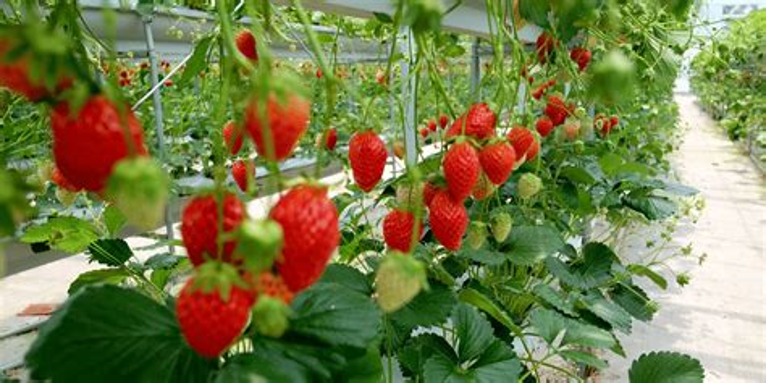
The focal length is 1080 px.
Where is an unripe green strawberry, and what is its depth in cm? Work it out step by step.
Location: (139, 191)
Endpoints: (128, 159), (152, 228)
Span in the image = √((152 - 128)² + (228 - 159)²) = 73 px
Actual span ≈ 2.9 cm
Distance from the camera = focal length × actual span / span in the image = 1080 × 2.9 / 73 = 42.9 cm
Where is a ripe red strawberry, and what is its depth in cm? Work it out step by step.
Location: (306, 235)
Endpoints: (301, 290), (309, 186)
Span in the image = √((309 - 301)² + (290 - 186)²) = 104 px
Actual span ≈ 4.6 cm
Distance from the camera = focal length × actual span / span in the image = 1080 × 4.6 / 104 = 47.8 cm
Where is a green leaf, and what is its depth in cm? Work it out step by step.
Location: (335, 315)
Endpoints: (293, 307), (378, 324)
Span in the image = √((378 - 293)² + (324 - 307)²) = 87 px
Actual span ≈ 5.0 cm
Distance from the camera = focal length × actual span / span in the image = 1080 × 5.0 / 87 = 62.1 cm
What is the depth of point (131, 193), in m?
0.42
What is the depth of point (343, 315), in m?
0.63
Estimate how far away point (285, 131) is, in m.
0.47
